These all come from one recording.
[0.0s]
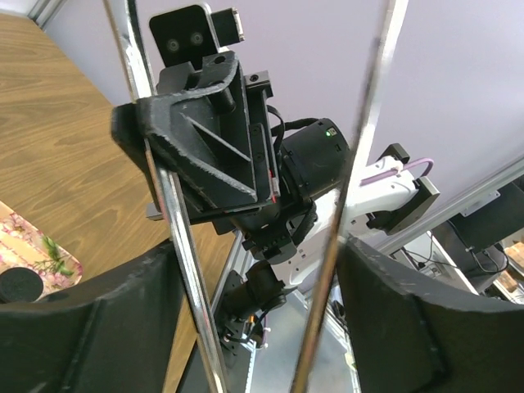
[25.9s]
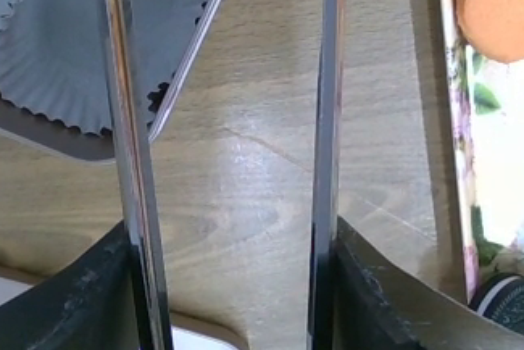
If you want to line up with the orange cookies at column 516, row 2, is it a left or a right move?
right
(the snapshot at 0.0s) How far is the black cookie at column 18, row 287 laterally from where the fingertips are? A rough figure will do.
left 272 millimetres
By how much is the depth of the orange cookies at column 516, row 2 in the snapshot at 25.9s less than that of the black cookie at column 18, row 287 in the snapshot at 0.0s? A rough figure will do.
137 millimetres
